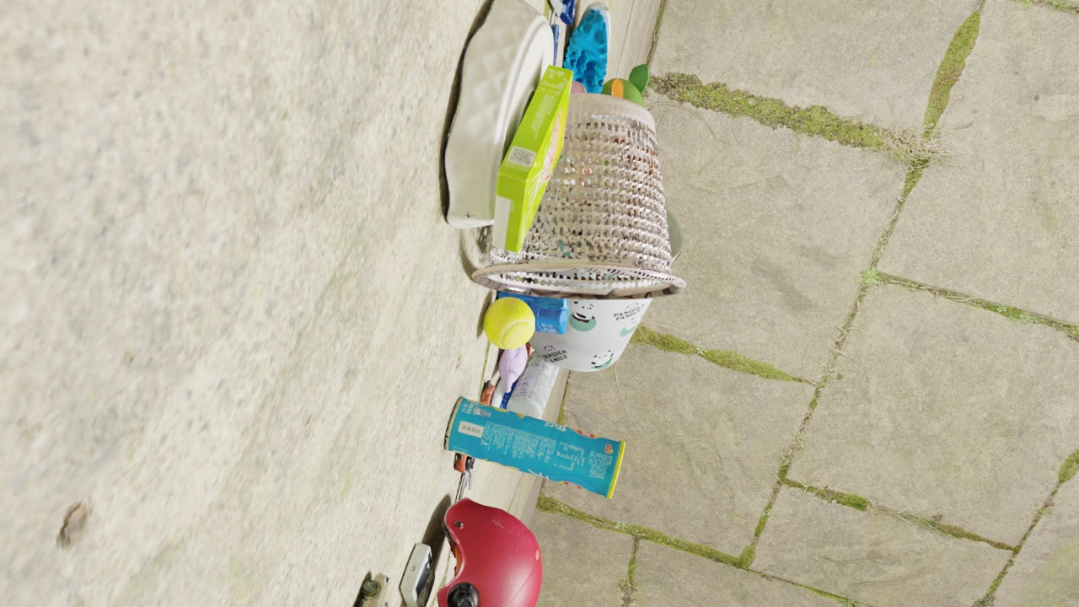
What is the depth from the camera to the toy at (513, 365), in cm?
120.9
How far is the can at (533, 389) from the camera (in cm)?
127.8
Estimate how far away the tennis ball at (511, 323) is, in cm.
96.7
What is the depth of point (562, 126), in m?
1.021
